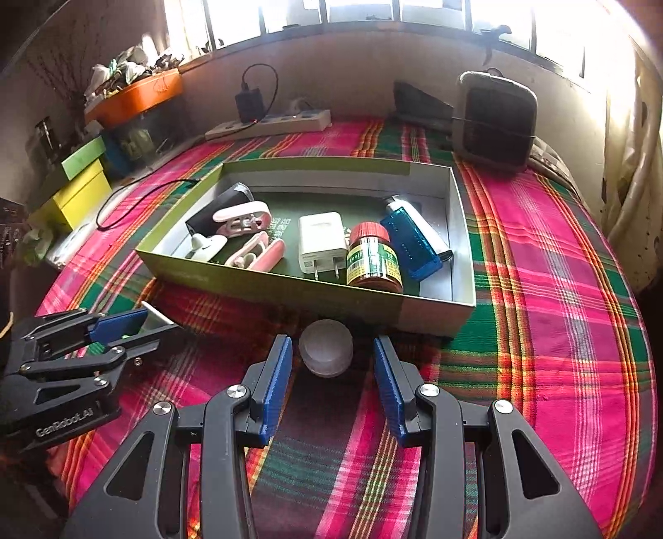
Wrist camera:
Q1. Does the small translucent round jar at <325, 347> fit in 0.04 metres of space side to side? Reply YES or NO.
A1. YES

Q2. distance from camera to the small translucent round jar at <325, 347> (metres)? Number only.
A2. 0.121

